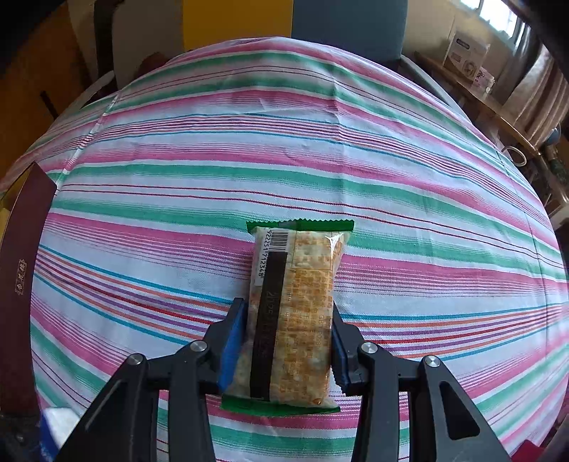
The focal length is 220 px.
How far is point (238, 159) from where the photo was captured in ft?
0.547

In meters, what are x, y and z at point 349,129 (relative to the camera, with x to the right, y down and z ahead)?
(0.066, -0.119, 0.189)

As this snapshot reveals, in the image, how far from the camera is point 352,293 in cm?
12.7

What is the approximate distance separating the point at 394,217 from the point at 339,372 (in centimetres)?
12.3

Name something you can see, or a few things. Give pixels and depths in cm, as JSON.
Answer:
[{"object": "striped bench", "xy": [427, 178], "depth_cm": 17.1}]

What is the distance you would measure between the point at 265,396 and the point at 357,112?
265 mm

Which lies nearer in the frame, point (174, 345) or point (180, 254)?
point (174, 345)

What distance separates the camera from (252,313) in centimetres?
10.0

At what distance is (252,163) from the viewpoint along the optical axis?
16.5cm

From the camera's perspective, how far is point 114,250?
0.129 meters

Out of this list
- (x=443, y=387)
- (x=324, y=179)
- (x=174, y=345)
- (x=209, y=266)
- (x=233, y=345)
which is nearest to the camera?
(x=443, y=387)

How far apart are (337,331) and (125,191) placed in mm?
194

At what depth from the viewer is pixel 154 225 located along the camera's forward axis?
0.456ft

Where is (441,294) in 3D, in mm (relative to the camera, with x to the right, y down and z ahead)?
(116, 34, 126)

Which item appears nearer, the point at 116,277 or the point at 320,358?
the point at 320,358

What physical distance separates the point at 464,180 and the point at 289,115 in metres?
0.210

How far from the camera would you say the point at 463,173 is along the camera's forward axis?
0.181 m

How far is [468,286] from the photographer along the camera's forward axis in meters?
0.128
